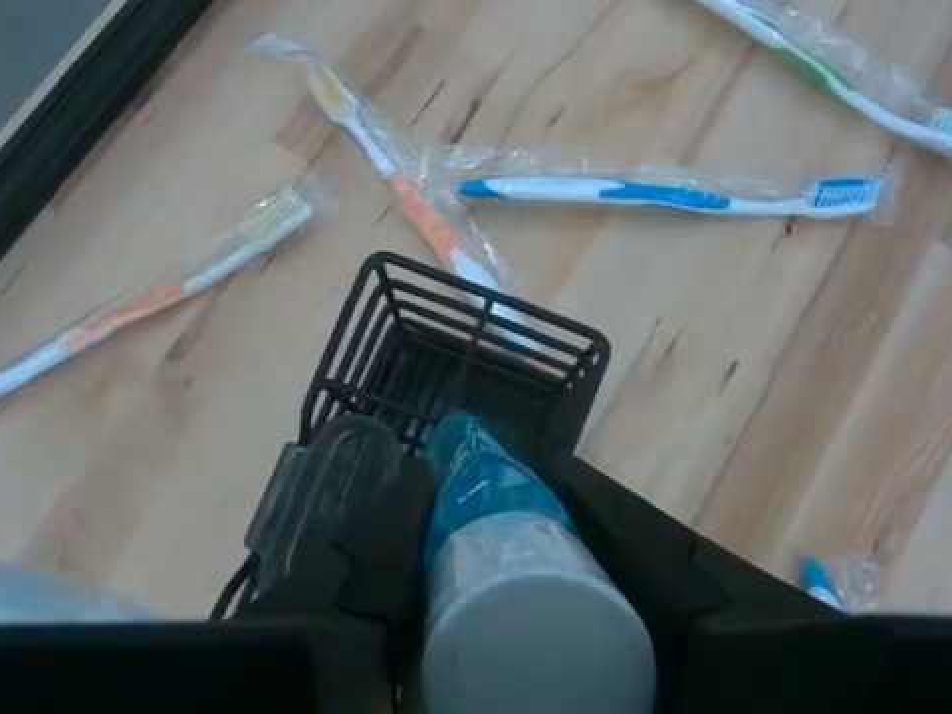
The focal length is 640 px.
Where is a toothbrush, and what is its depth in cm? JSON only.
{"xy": [841, 197], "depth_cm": 27.8}
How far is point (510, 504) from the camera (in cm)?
7.9
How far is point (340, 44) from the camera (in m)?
0.315
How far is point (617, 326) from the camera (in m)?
0.281
